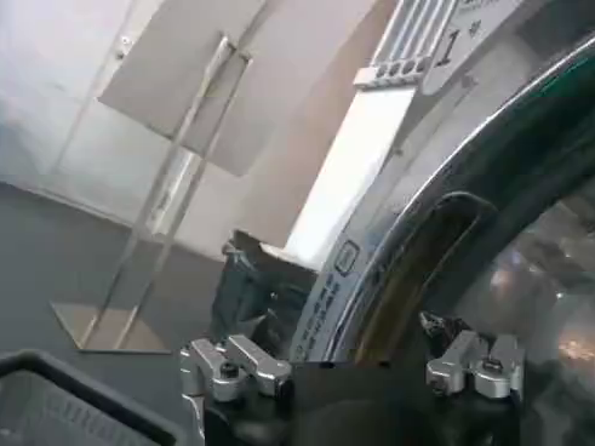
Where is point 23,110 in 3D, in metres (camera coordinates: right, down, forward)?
(-1.713, -0.702, 2.665)

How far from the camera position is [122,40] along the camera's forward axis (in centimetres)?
279.0

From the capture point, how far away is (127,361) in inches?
49.69

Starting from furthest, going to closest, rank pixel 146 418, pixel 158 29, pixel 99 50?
pixel 99 50 > pixel 158 29 > pixel 146 418

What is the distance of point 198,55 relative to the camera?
129.0 centimetres

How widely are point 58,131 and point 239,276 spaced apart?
1.943 meters

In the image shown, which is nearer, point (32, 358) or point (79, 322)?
point (32, 358)

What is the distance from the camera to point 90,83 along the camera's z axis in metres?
2.789

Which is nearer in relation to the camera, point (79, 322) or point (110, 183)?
point (79, 322)

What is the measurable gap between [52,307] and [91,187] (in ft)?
5.792

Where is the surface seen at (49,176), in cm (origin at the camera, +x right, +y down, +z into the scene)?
(-165.3, -31.0, 281.5)

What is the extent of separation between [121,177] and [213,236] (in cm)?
81.1

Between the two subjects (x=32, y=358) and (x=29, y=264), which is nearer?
(x=32, y=358)

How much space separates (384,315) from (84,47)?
10.087 ft

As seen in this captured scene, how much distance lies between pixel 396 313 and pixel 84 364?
3.766 feet

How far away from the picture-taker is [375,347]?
10.87 inches

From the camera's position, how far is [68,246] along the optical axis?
203.9 cm

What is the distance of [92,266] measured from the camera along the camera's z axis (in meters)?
1.944

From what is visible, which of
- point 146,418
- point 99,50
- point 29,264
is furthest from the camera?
point 99,50

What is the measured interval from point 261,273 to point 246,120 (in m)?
0.563

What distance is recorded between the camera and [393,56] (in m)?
1.898

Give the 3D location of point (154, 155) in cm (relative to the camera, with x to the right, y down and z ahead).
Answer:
(-104.9, -49.5, 306.9)

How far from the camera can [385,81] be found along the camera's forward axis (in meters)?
1.858
